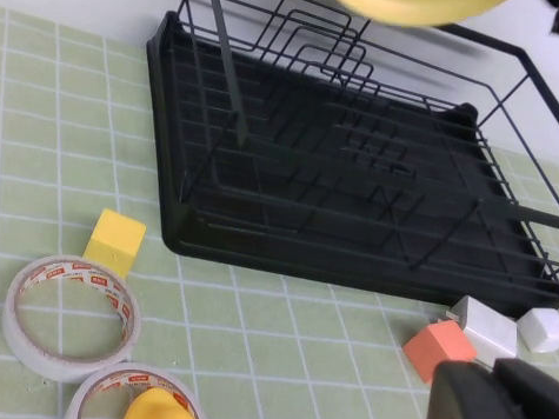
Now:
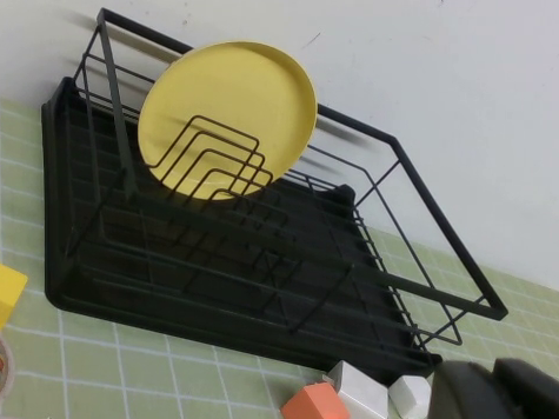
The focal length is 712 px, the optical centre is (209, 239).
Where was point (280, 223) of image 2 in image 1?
[396, 149]
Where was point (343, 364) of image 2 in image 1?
[468, 299]
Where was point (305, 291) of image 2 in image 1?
[425, 222]
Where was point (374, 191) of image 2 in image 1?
[500, 109]
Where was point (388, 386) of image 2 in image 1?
[517, 320]
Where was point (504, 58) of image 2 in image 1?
out of view
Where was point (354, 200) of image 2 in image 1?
[477, 120]
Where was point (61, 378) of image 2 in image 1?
[184, 323]
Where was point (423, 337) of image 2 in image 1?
[554, 267]
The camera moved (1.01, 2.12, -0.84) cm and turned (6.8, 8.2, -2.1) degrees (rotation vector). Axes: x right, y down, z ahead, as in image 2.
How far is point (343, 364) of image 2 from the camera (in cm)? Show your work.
Match in image 1: (468, 299)
Lens distortion: small
With the camera's turn undone = (468, 299) rotated by (-6.8, -8.2, 2.1) degrees = (357, 389)
Parallax in y = 389 - 364 = 25 px
Pixels from centre = 389 - 239 = 150 px
Depth = (focal length · move down - pixels from centre · move ahead) / parallax = (712 · 2.12 - 150 · (-0.84)) / 25 = (1509.44 - (-126)) / 25 = 1635.44 / 25 = 65.4 cm
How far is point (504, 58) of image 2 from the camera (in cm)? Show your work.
Match in image 1: out of view, so can't triangulate
Depth ≈ 86.4 cm
